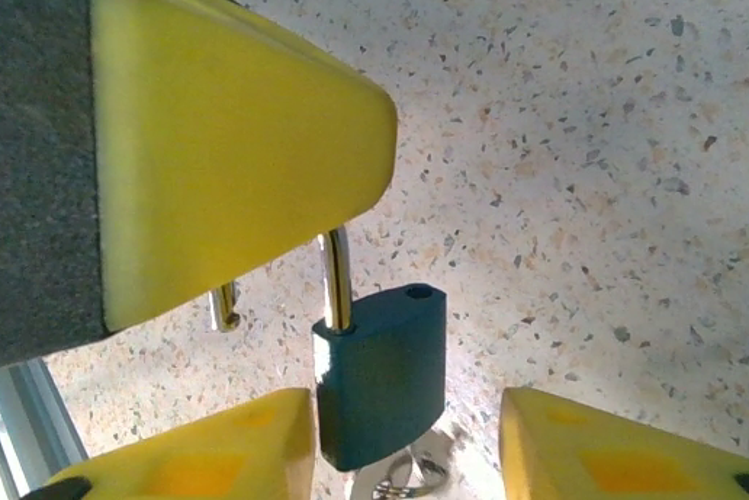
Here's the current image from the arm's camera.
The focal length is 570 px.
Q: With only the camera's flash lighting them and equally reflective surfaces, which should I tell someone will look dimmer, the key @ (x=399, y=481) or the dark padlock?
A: the key
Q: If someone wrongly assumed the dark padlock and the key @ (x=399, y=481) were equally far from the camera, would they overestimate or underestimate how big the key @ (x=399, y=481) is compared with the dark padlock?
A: underestimate
